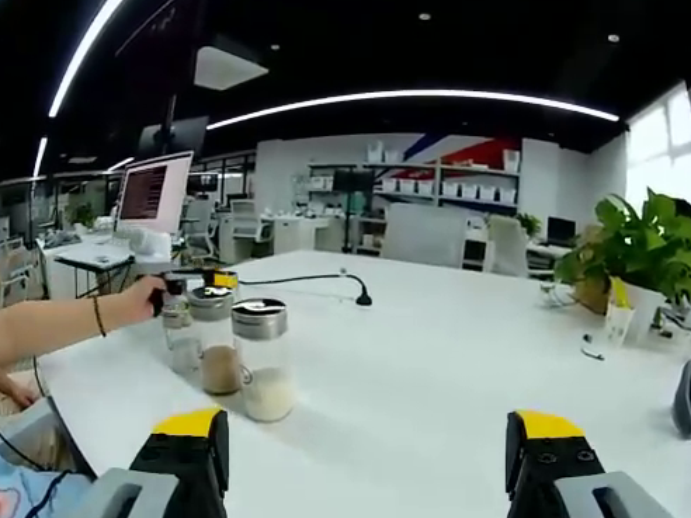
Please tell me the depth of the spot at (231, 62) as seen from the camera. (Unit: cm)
248.0cm
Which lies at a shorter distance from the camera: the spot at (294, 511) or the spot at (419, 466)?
the spot at (294, 511)
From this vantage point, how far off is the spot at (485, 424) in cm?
26.4cm
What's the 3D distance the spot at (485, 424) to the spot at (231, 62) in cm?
347.9cm
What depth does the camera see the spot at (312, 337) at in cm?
48.8cm
